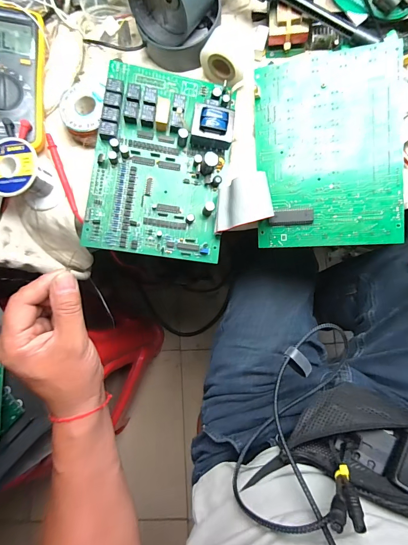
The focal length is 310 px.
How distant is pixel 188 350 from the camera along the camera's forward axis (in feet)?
3.326

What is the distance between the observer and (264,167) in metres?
0.376

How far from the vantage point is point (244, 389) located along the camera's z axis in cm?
43.9

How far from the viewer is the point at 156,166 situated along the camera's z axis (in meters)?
0.373

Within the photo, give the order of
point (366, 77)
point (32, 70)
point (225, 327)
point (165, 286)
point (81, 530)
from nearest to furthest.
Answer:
point (81, 530)
point (366, 77)
point (32, 70)
point (225, 327)
point (165, 286)

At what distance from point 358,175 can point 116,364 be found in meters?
0.710

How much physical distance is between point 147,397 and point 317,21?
0.998 meters

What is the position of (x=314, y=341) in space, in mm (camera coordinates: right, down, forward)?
(173, 107, 487)

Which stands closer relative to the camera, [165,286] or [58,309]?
[58,309]

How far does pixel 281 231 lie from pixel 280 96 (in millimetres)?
159

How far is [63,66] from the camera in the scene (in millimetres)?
429

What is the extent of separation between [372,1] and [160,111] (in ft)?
0.887

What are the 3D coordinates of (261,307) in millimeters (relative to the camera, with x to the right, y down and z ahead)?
(89, 53, 481)

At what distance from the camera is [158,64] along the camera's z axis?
411mm

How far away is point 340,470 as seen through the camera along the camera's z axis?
0.275 meters

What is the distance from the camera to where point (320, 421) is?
1.146ft

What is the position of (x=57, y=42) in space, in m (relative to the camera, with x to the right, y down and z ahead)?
(-0.199, -0.312, 0.417)

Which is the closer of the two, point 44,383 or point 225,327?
point 44,383

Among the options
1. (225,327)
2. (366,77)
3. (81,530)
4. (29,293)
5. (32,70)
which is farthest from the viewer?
(225,327)

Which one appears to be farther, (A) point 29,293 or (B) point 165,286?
(B) point 165,286

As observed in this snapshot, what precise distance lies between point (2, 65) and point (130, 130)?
0.570 ft

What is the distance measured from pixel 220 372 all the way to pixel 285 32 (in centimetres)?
45.8

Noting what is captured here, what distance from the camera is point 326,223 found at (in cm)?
36.1
